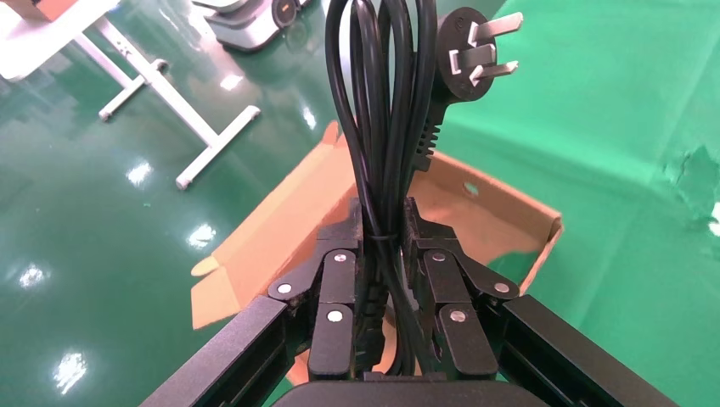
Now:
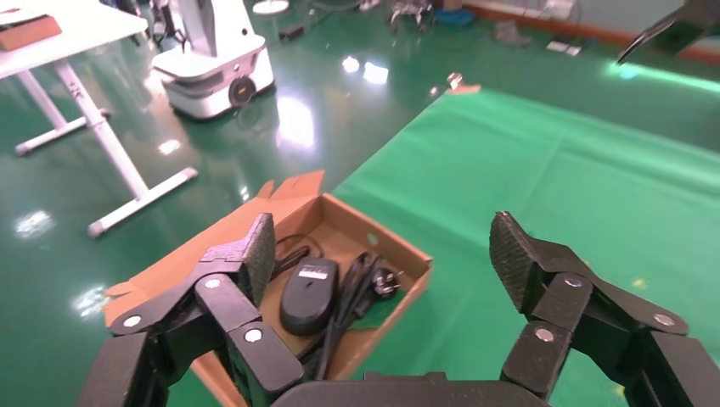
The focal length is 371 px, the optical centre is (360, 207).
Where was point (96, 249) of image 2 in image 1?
[188, 200]
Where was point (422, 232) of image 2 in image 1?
[536, 168]
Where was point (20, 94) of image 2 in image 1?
[86, 58]
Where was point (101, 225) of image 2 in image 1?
[186, 178]
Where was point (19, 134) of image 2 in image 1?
[98, 99]
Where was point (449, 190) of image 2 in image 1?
[567, 102]
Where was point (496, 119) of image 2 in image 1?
out of view
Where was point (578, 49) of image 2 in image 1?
out of view
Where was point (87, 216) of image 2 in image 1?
[173, 170]
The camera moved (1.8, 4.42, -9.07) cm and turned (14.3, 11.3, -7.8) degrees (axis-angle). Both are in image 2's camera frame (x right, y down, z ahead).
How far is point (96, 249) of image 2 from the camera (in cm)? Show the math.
In image 1: (188, 200)
Lens distortion: small
Corrected for the turn = (188, 200) rotated by (-14.3, -11.3, 7.8) degrees = (80, 267)
Shift in y = 267 - 249 = 18 px
Pixels from centre = 267 - 207 = 60 px
Depth = (focal length · move down - pixels from centre · move ahead) / shift = (371 · 4.42 - 60 · (-9.07)) / 18 = (1639.82 - (-544.2)) / 18 = 2184.02 / 18 = 121.3 cm
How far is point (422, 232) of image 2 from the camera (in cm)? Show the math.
In image 1: (536, 168)
Lens distortion: small
Corrected for the turn = (536, 168) rotated by (-14.3, -11.3, 7.8) degrees = (452, 279)
Shift in y = 279 - 232 = 47 px
Pixels from centre = 279 - 207 = 72 px
Depth = (focal length · move down - pixels from centre · move ahead) / shift = (371 · 4.42 - 72 · (-9.07)) / 47 = (1639.82 - (-653.04)) / 47 = 2292.86 / 47 = 48.8 cm
